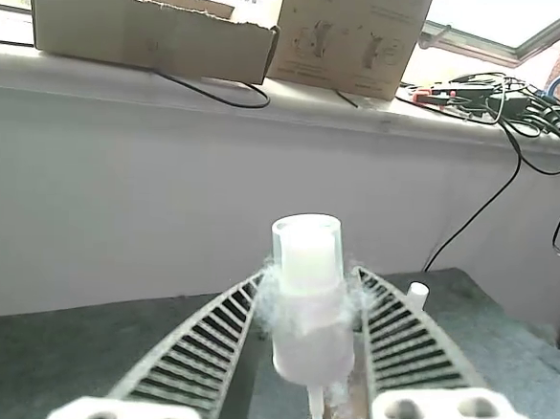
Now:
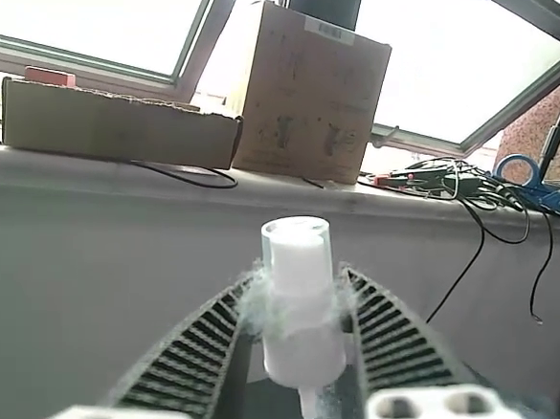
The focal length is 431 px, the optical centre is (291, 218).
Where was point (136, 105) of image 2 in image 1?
[167, 11]
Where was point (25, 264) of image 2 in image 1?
[62, 169]
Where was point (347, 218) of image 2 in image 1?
[380, 138]
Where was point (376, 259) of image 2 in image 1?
[404, 181]
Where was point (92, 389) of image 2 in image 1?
[127, 282]
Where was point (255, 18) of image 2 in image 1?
out of view
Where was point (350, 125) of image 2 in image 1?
[395, 36]
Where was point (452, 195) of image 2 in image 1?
[494, 118]
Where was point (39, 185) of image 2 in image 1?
[72, 93]
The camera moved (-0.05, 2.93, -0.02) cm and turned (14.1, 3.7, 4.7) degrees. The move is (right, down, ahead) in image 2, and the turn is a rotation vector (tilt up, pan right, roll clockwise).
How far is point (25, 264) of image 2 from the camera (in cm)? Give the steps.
In image 1: (62, 169)
Lens distortion: small
Without the rotation = (62, 169) rotated by (-14.1, -3.7, -4.7) degrees = (24, 297)
Shift in y = 297 − 264 = 33 px
Pixels from centre = 297 − 218 = 79 px
Depth = (focal length × move down − pixels from centre × move ahead) / shift = (431 × 2.93 − 79 × (-0.02)) / 33 = (1262.83 − (-1.58)) / 33 = 1264.41 / 33 = 38.3 cm
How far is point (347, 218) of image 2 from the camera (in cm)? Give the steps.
In image 1: (380, 138)
Lens distortion: small
Without the rotation = (380, 138) rotated by (-14.1, -3.7, -4.7) degrees = (348, 240)
Shift in y = 240 − 218 = 22 px
Pixels from centre = 240 − 218 = 22 px
Depth = (focal length × move down − pixels from centre × move ahead) / shift = (431 × 2.93 − 22 × (-0.02)) / 22 = (1262.83 − (-0.44)) / 22 = 1263.27 / 22 = 57.4 cm
